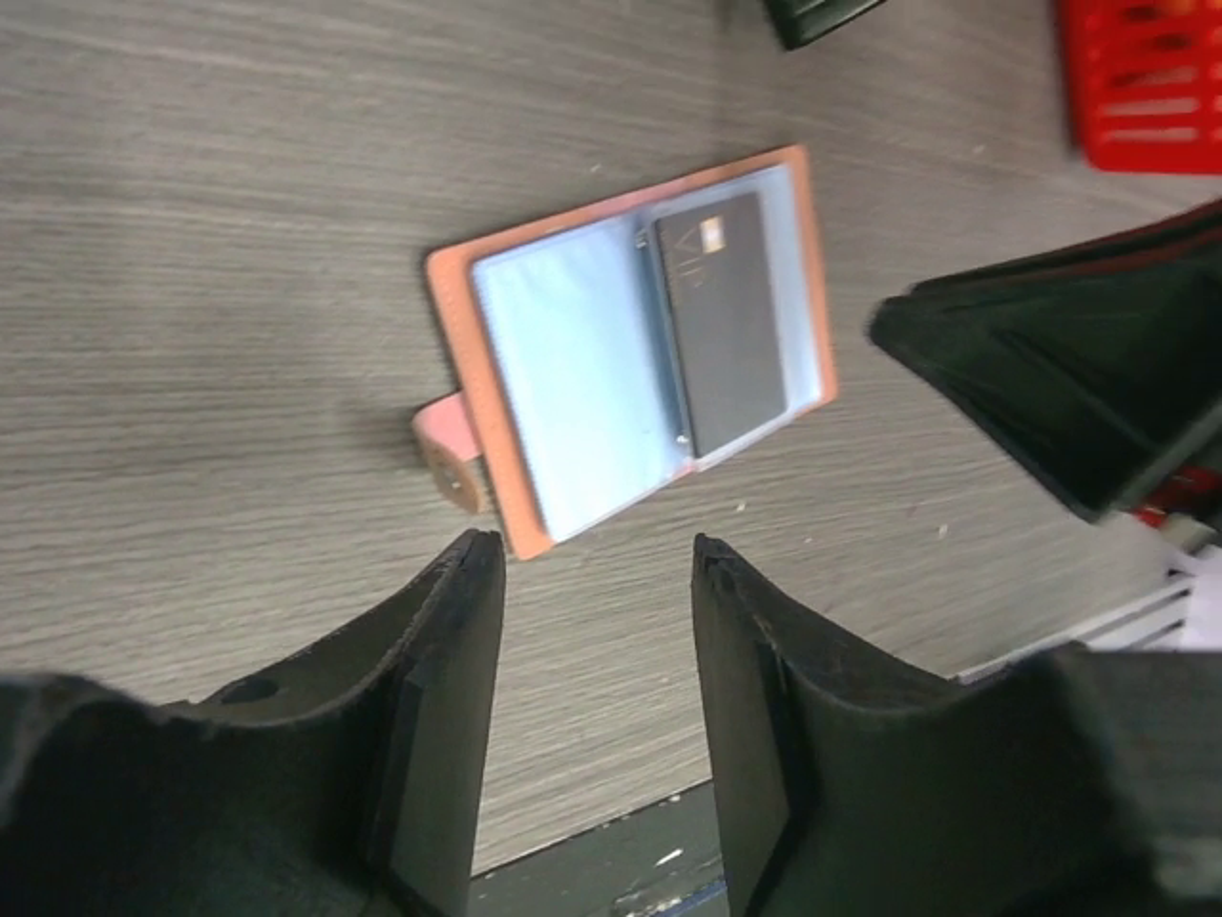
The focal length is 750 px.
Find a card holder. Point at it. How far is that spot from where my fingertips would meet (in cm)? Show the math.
Where the fingertips would meet: at (596, 554), depth ≈ 14.9 cm
Card holder: at (638, 344), depth ≈ 25.3 cm
Ahead = object depth - fingertip depth = 25.3 - 14.9 = 10.4 cm
Right of the fingertips ≈ 1.2 cm
Down from the fingertips ≈ -5.8 cm
Total distance = √(ahead² + right² + down²) = √(10.4² + 1.2² + (-5.8)²) = 12.0 cm
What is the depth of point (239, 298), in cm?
19.1
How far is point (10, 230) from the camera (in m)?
0.163
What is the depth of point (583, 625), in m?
0.276
